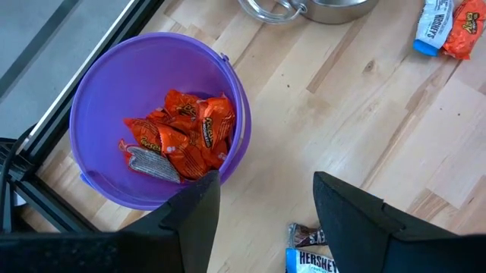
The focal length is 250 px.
Putting the orange candy bar at (144,130) into the spot the dark brown candy bar at (306,236) currently occupies means moving it which way in the image, right or left? Answer in JSON. Answer: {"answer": "right"}
Exchanging the orange candy bar at (144,130) with the dark brown candy bar at (306,236), does the dark brown candy bar at (306,236) travel toward the image's right or left side? Answer in JSON. Answer: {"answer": "left"}
